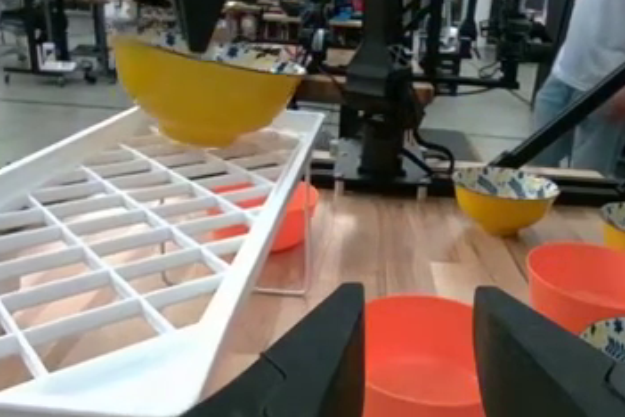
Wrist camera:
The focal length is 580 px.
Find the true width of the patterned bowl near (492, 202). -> 102 mm
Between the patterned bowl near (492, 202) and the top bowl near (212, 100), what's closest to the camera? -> the top bowl
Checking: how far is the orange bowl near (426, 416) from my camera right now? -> 314 mm
